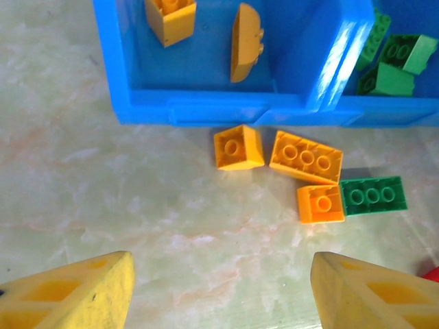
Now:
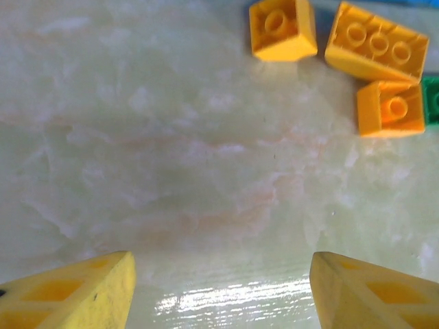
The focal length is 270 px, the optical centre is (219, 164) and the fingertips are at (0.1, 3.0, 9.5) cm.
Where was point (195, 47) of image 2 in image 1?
[175, 163]
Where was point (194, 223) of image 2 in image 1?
[176, 299]
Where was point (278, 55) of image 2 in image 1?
[236, 167]
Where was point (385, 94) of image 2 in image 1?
[313, 194]
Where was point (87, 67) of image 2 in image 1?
[96, 184]
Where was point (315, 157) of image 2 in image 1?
[268, 241]
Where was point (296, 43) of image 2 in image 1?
[246, 163]
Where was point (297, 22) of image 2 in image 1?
[245, 152]
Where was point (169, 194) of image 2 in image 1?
[157, 277]
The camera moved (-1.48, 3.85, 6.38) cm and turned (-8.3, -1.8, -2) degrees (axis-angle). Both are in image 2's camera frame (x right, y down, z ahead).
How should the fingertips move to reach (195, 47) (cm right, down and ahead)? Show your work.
Same point in image 1: (175, 163)
Lens distortion: small
With the camera's turn undone = (175, 163) rotated by (8.3, 1.8, 2) degrees = (184, 122)
Disparity in y = 122 - 47 = 75 px
Pixels from centre = 122 - 164 = -42 px
Depth = (focal length × move down - pixels from centre × move ahead) / disparity = (270 × 3.85 - (-42) × 6.38) / 75 = (1039.5 - (-267.96)) / 75 = 1307.46 / 75 = 17.4 cm
Right of the camera = (x - centre x) × depth / focal length = (195 - 219) × 17.4 / 270 = -1.5 cm
Down from the camera = (y - centre y) × depth / focal length = (47 - 164) × 17.4 / 270 = -7.5 cm
From the fingertips = (right, down, depth) - fingertips = (-1.5, -7.5, 17.4) - (0.1, 3.0, 9.5) = (-1.6, -10.5, 7.9) cm
Between the fingers? no
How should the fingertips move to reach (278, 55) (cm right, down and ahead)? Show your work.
Same point in image 1: (236, 167)
Lens distortion: small
With the camera's turn undone = (236, 167) rotated by (8.3, 1.8, 2) degrees = (245, 128)
Disparity in y = 128 - 55 = 73 px
Pixels from centre = 128 - 164 = -36 px
Depth = (focal length × move down - pixels from centre × move ahead) / disparity = (270 × 3.85 - (-36) × 6.38) / 73 = (1039.5 - (-229.68)) / 73 = 1269.18 / 73 = 17.4 cm
Right of the camera = (x - centre x) × depth / focal length = (278 - 219) × 17.4 / 270 = 3.8 cm
Down from the camera = (y - centre y) × depth / focal length = (55 - 164) × 17.4 / 270 = -7.0 cm
From the fingertips = (right, down, depth) - fingertips = (3.8, -7.0, 17.4) - (0.1, 3.0, 9.5) = (3.7, -10.0, 7.9) cm
Between the fingers? no
